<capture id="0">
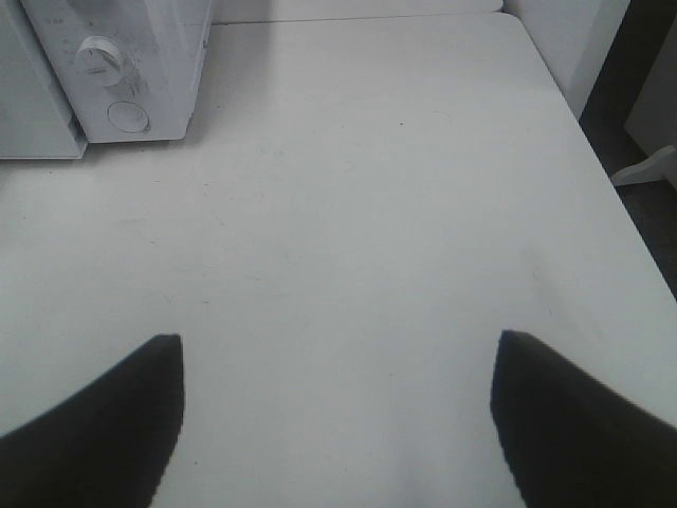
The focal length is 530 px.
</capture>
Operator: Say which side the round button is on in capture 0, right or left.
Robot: Left
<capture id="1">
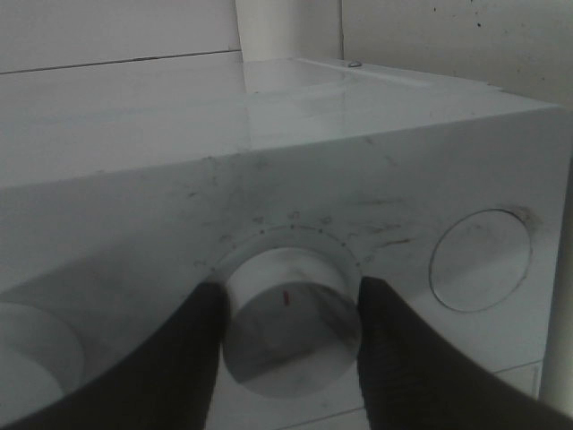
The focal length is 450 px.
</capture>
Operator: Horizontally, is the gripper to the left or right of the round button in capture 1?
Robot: Left
